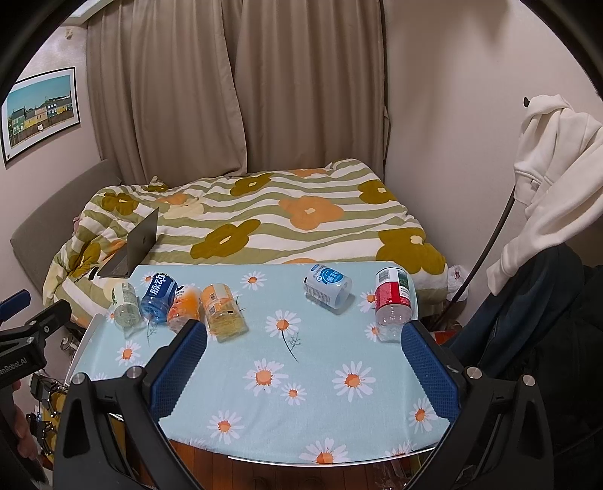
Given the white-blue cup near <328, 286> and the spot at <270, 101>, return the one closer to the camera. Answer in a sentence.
The white-blue cup near <328, 286> sits closer.

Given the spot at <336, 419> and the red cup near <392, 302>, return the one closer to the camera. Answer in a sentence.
The spot at <336, 419> sits closer.

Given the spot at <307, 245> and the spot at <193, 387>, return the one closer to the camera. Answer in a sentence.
The spot at <193, 387> sits closer.

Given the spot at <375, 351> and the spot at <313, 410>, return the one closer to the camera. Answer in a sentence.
The spot at <313, 410> sits closer.

